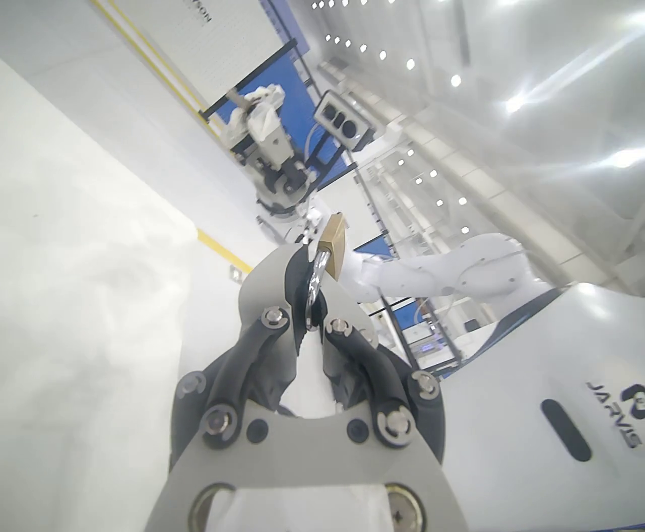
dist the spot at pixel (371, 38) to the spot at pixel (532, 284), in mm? 7971
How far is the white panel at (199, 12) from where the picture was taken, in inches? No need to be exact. 74
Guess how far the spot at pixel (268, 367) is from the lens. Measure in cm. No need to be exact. 8
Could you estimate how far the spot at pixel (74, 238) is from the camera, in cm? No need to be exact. 29
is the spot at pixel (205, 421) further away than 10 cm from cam no
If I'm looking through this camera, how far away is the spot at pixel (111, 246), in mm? 329
